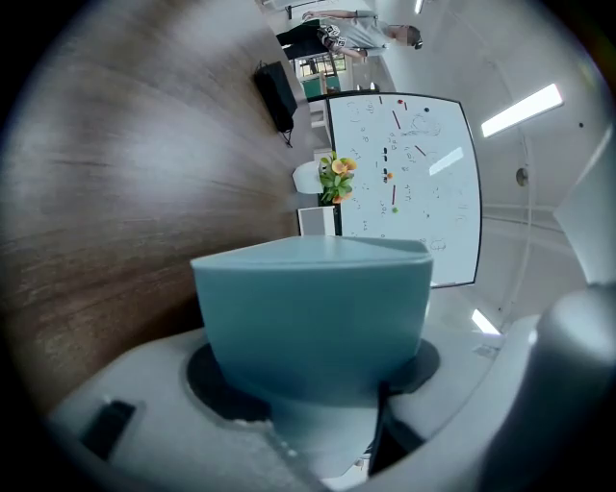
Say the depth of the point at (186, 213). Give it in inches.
4.0 in

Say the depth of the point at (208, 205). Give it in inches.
4.9 in

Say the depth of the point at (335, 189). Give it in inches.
13.1 in

